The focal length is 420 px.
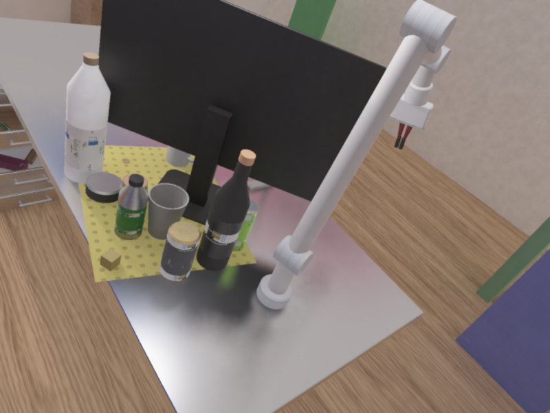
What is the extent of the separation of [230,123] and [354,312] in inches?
21.02

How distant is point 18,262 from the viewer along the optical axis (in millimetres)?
1679

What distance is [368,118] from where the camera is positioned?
0.719m

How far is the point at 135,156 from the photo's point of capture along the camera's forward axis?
118.4cm

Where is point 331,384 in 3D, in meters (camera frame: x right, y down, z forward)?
(0.230, 0.729, 1.726)

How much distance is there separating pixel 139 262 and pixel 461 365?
1.768 m

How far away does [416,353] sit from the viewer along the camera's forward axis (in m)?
2.004

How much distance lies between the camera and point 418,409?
177.3 centimetres

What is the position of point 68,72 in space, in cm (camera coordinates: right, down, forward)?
(-69.1, -44.7, 140.7)

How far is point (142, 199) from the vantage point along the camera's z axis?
2.929 ft

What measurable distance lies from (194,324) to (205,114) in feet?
1.536

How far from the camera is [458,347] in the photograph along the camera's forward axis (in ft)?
6.981

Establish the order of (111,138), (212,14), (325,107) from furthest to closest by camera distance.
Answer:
(111,138) > (325,107) > (212,14)

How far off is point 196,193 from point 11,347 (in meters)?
0.933

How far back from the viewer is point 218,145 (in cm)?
98.6

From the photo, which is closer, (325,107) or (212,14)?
(212,14)

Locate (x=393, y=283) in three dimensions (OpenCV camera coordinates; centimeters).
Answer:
(32.0, 20.7, 113.6)

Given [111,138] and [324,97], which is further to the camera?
[111,138]

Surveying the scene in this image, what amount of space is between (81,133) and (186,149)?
0.779 feet

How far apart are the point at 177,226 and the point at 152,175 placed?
34.2cm

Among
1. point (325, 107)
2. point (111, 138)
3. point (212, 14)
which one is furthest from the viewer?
point (111, 138)

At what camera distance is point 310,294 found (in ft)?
3.297
